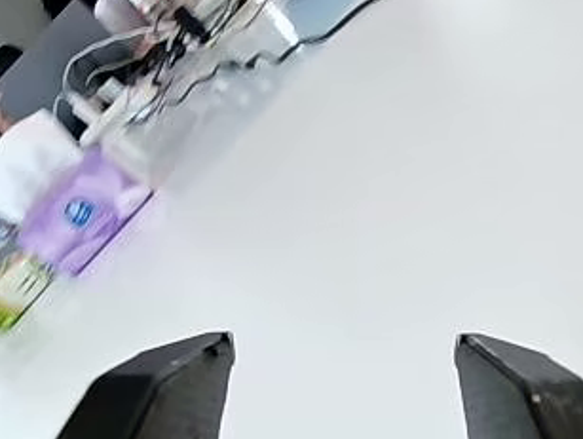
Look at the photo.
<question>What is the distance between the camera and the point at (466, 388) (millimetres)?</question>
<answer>91mm</answer>
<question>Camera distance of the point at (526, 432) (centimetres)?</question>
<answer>6.1cm</answer>
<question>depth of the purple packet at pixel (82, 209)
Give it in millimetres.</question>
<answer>590mm</answer>
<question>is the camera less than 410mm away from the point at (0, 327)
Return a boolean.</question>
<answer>False</answer>
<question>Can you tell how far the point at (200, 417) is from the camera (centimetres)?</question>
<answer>8.3cm</answer>
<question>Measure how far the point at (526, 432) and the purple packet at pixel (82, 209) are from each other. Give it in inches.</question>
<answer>22.6in</answer>
